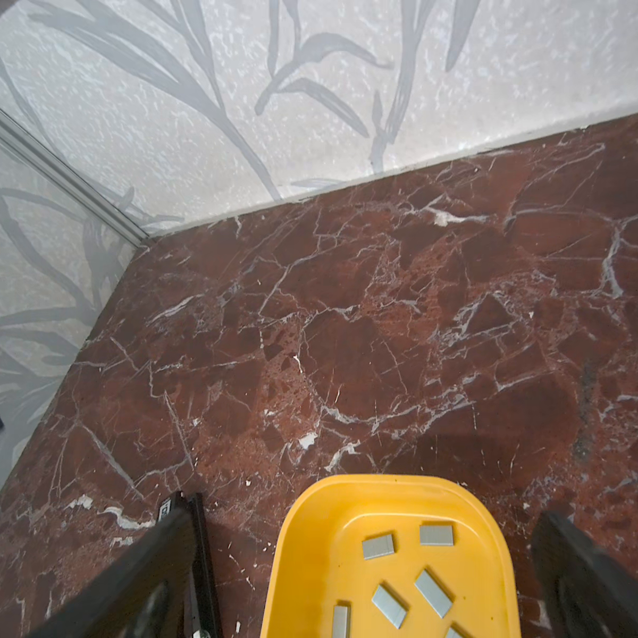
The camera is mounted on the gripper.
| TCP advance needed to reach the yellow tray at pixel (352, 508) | 145 millimeters |
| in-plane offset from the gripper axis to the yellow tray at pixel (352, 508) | Left: 3 millimeters, then down: 183 millimeters |
